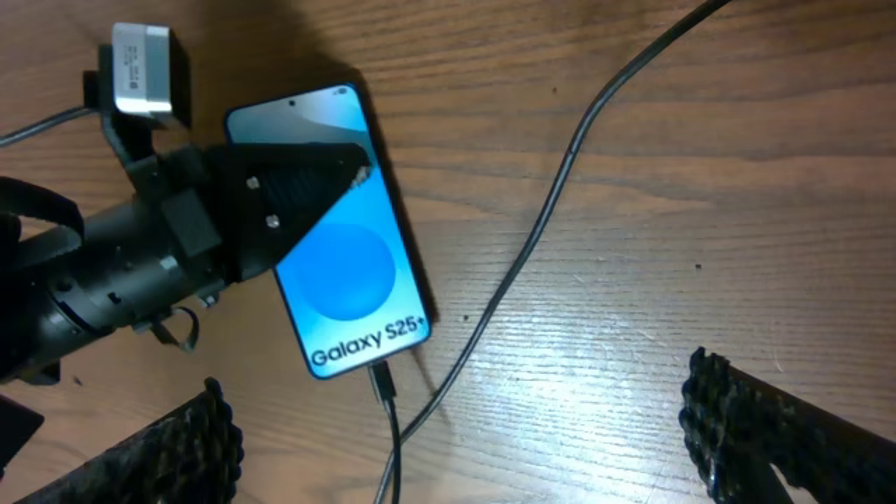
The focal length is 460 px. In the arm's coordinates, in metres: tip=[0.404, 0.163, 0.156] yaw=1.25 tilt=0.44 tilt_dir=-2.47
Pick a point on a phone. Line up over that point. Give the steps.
Phone: pixel (346, 275)
Spot straight below the gripper: (558, 261)
Gap right in the picture: about -0.114 m
Gap up in the picture: about -0.013 m
Picture right, in the arm's axes = (cos(yaw), sin(yaw)) = (cos(1.25), sin(1.25)) = (0.315, 0.949)
Picture up, in the arm's axes = (-sin(yaw), cos(yaw)) = (-0.949, 0.315)
Move = gap right * picture right + gap up * picture up = -0.114 * (0.315, 0.949) + (-0.013) * (-0.949, 0.315) = (-0.024, -0.112) m
Target = tip + move = (0.404, 0.163) + (-0.024, -0.112) = (0.380, 0.051) m
Distance to move = sqrt((-0.024)^2 + (-0.112)^2) = 0.115 m
Lined up already (within 0.02 m)? 0.115 >= 0.02, so no
